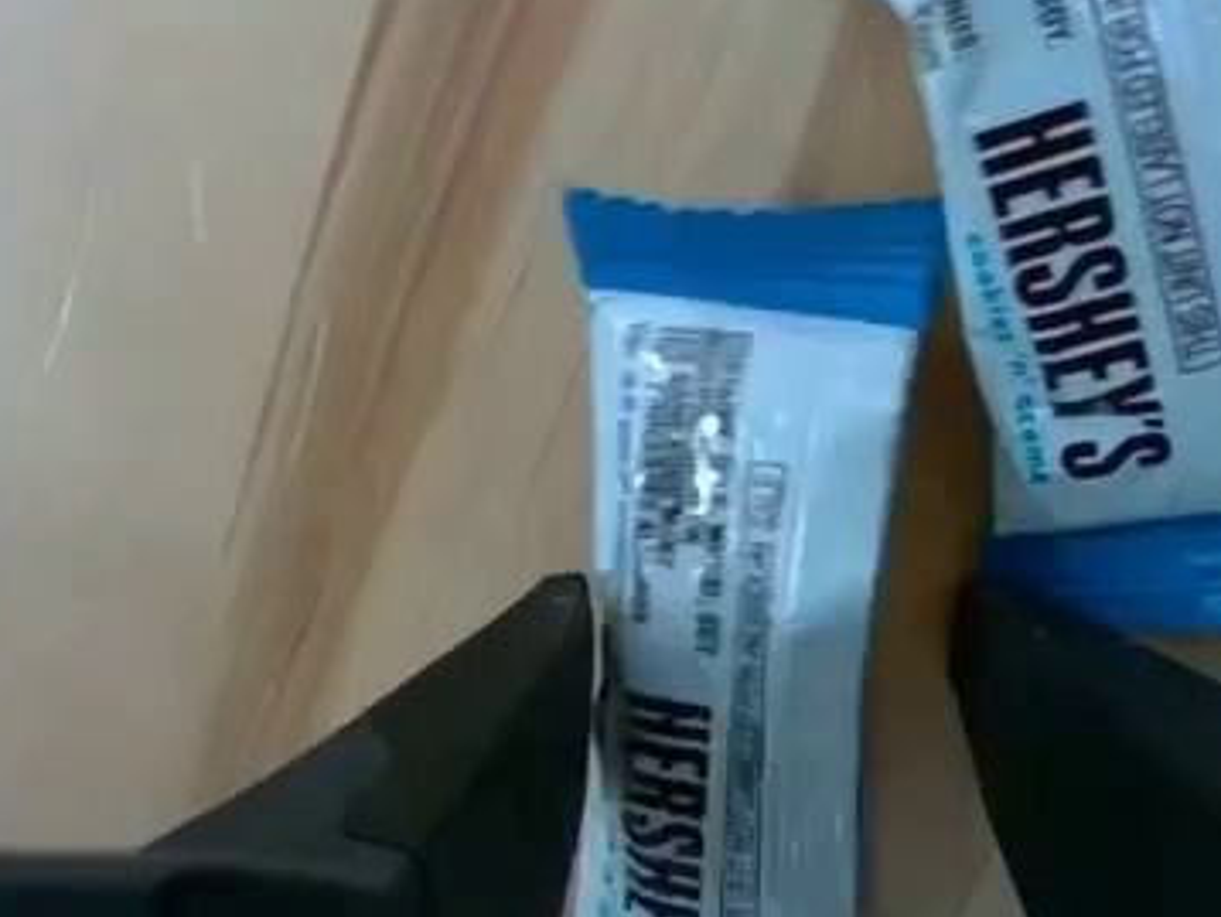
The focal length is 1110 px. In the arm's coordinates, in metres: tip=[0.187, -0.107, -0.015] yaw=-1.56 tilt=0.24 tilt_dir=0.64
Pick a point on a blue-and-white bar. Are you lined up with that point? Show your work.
Blue-and-white bar: at (724, 489)
Where the gripper would land: (783, 622)
Error right in the image ≈ -0.004 m
Error up in the image ≈ 0.017 m
Image right, in the arm's axes = (cos(yaw), sin(yaw)) = (cos(-1.56), sin(-1.56)) = (0.011, -1.000)
Image up, in the arm's axes = (-sin(yaw), cos(yaw)) = (1.000, 0.011)
Move = error right * image right + error up * image up = -0.004 * (0.011, -1.000) + 0.017 * (1.000, 0.011) = (0.017, 0.004) m
Target = tip + move = (0.187, -0.107) + (0.017, 0.004) = (0.204, -0.103) m
Length of the move = sqrt(0.017^2 + 0.004^2) = 0.017 m
Lined up (within 0.02 m)? 0.017 < 0.02, so yes
